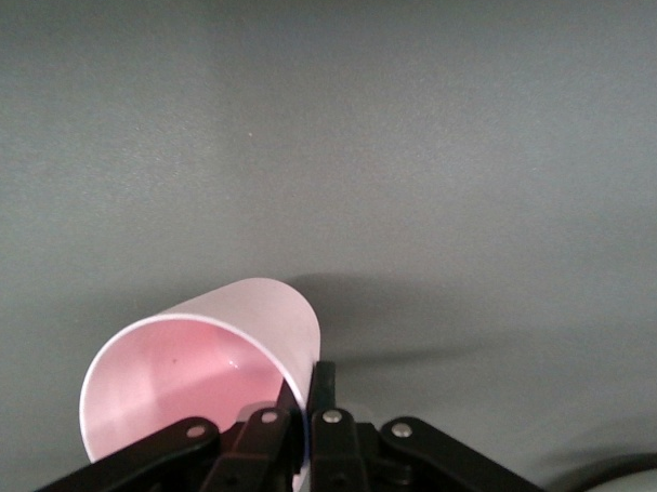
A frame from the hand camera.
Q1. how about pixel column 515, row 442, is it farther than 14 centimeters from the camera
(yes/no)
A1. yes

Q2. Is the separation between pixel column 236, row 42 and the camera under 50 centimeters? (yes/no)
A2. yes

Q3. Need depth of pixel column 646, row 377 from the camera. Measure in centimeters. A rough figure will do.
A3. Roughly 23 centimeters.

